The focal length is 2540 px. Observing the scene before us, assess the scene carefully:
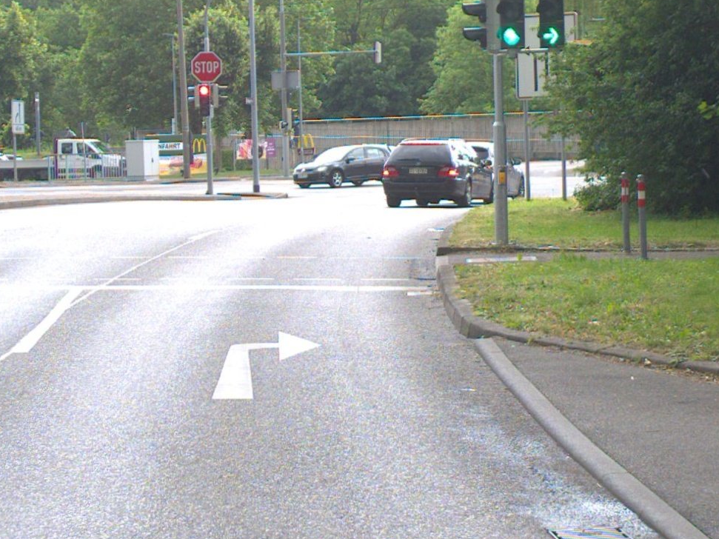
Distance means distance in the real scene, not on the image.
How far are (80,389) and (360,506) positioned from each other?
520 cm

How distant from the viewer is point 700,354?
16.6 meters

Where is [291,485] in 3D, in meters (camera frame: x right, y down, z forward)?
(-0.32, 1.00, 11.86)

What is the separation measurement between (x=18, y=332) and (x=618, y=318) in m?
5.12

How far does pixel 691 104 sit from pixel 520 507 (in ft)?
93.7

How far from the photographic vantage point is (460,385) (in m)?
16.4

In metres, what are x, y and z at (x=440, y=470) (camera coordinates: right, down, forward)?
(0.40, 0.99, 12.65)

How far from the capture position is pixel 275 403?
50.6ft

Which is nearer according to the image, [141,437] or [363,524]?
[363,524]

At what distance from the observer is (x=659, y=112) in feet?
126

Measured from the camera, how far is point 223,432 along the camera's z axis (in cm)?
1402

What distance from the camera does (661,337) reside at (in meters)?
17.4

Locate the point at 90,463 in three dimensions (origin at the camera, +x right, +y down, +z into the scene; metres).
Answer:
(-1.35, 0.96, 12.68)

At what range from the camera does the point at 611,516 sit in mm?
11112

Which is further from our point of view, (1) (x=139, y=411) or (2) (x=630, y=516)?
(1) (x=139, y=411)

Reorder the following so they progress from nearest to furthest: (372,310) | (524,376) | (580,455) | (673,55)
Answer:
(580,455) < (524,376) < (372,310) < (673,55)

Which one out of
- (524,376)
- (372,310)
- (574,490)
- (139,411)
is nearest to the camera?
(574,490)

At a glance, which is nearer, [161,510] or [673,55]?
[161,510]

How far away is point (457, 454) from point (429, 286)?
13.0m

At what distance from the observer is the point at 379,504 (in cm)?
1152

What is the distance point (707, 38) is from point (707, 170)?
6.68 feet

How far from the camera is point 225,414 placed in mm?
14848

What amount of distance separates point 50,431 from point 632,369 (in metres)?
4.36
